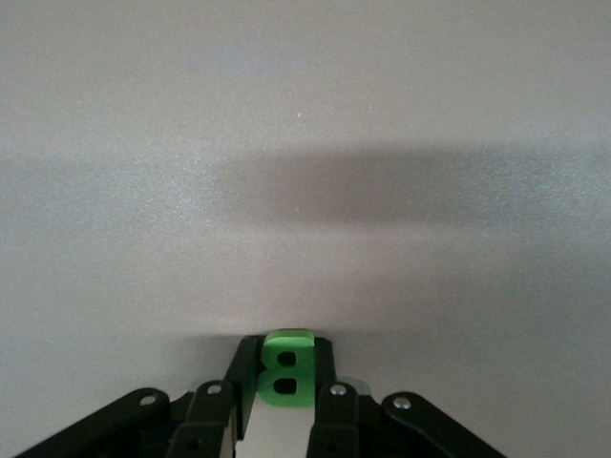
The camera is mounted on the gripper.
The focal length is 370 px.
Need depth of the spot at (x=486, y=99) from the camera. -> 0.146 m
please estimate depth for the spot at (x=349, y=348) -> 0.159 m
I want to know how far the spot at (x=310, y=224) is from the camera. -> 0.153 m
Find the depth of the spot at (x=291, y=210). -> 0.153 m
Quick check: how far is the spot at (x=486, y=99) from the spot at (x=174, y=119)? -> 0.125 m
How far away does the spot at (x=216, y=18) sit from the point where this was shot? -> 0.145 m
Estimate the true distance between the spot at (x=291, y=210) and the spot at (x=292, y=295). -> 0.036 m
